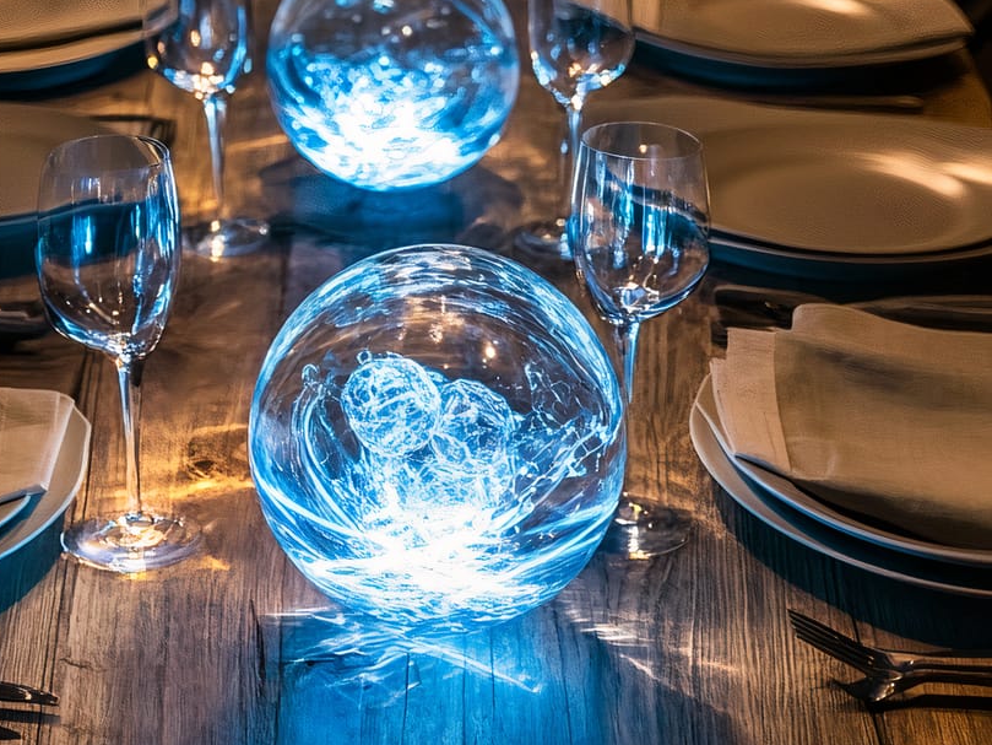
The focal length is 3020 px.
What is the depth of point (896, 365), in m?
1.568
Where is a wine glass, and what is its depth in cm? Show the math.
Position in the image: (115, 309)
Opposite edges: (101, 133), (134, 571)
Apparent size = sqrt((134 - 101)**2 + (571 - 133)**2) = 439 px
Real size ~ 21.6 cm
Distance from the camera = focal length * real size / apparent size = 3020 * 21.6 / 439 = 148.6 cm
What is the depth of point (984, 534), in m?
1.441
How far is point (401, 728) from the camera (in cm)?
137.1
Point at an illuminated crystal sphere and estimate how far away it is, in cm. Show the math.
Position in the image: (437, 437)
Opposite edges: (385, 253), (488, 621)
Apparent size = sqrt((488 - 385)**2 + (621 - 253)**2) = 382 px
Real size ~ 17.7 cm
Distance from the camera = focal length * real size / apparent size = 3020 * 17.7 / 382 = 139.9 cm
